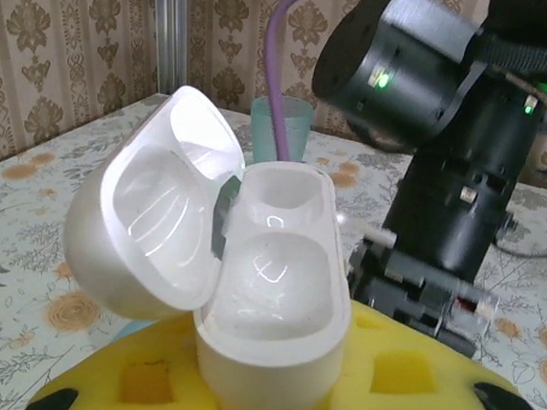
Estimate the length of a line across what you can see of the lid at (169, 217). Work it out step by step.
Physical size ~ 2.2 cm
Edges: (110, 156), (218, 269)
Size in the image = sqrt((218 - 110)**2 + (269 - 156)**2) = 156 px
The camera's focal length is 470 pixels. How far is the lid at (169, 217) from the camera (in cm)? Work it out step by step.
Depth = focal length * physical size / size in the image = 470 * 2.2 / 156 = 6.6 cm
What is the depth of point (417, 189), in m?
0.253
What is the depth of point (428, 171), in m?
0.253
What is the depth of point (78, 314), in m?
0.387
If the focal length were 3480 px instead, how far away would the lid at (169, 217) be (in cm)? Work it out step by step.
Depth = focal length * physical size / size in the image = 3480 * 2.2 / 156 = 49.1 cm
